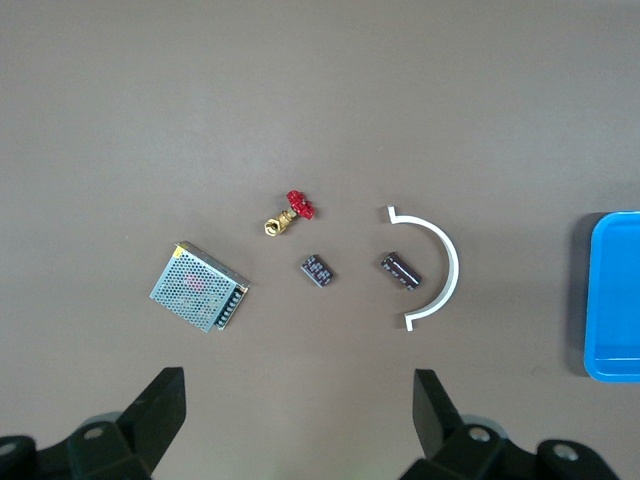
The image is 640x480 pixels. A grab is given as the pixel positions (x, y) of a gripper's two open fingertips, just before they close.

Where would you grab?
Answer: [[390, 279], [411, 258]]

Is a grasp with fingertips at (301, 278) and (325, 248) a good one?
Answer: Yes

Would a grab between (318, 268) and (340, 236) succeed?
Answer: No

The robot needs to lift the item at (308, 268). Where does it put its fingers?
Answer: [[307, 279], [328, 258]]

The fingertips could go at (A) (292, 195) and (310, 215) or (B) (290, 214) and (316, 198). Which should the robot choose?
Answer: B

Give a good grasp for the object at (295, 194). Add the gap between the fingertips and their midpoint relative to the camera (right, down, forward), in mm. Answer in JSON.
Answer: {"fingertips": [[290, 213], [311, 196]], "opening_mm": 41, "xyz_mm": [-34, -60, 599]}

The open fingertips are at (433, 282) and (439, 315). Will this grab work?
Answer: Yes

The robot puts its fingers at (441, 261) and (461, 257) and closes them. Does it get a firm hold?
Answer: Yes

